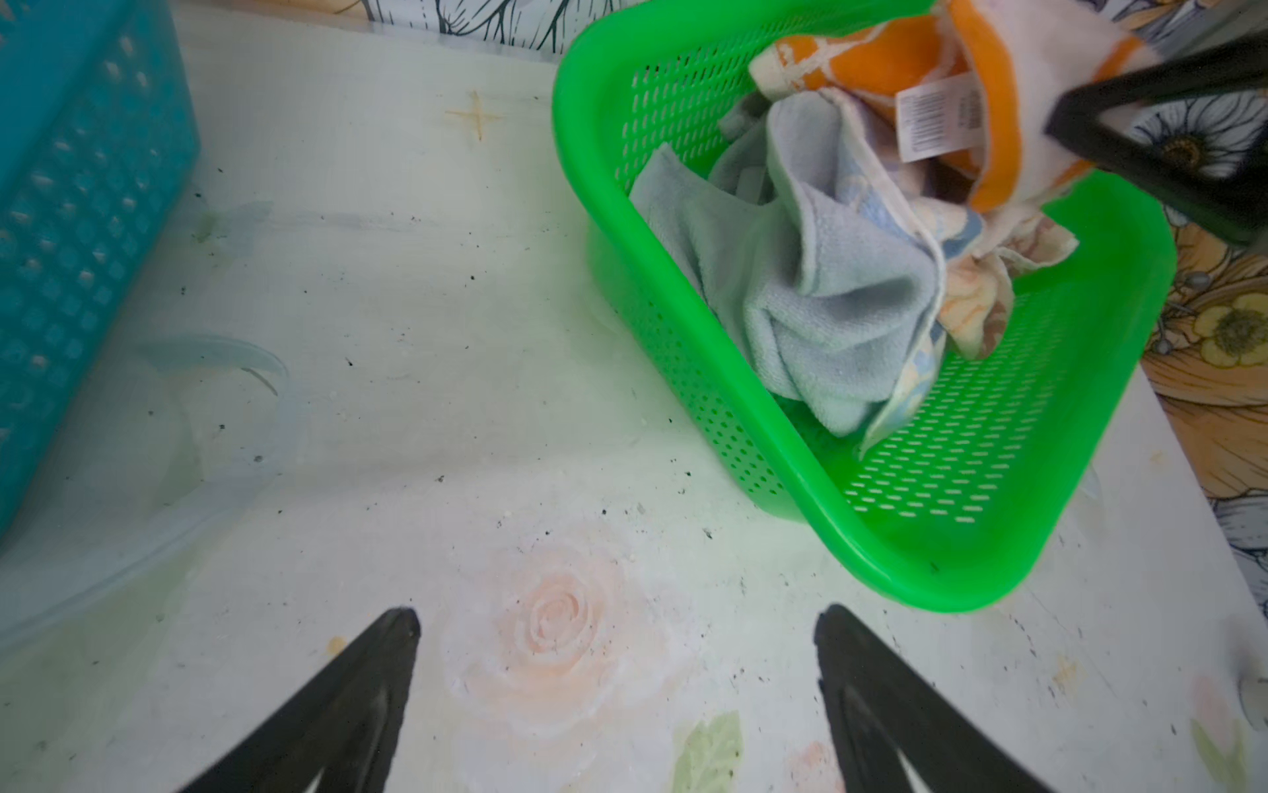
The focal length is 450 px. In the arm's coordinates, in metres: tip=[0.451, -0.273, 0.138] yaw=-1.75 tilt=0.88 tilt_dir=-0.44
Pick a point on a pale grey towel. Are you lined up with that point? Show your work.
Pale grey towel: pixel (823, 295)
Where the gripper would land if lowered vertically: (534, 604)
Gap right in the image ≈ 0.096 m
Gap up in the image ≈ 0.109 m
Image right, in the arm's axes = (cos(yaw), sin(yaw)) = (cos(-1.75), sin(-1.75)) = (-0.178, -0.984)
Image up, in the arm's axes = (-sin(yaw), cos(yaw)) = (0.984, -0.178)
Move = gap right × image right + gap up × image up = 0.096 × (-0.178, -0.984) + 0.109 × (0.984, -0.178) = (0.090, -0.114) m
New position = tip + move = (0.451, -0.273) + (0.090, -0.114) = (0.541, -0.387) m
Distance to move = √(0.090² + (-0.114)²) = 0.145 m
Lined up (within 0.02 m)? 0.145 ≥ 0.02, so no
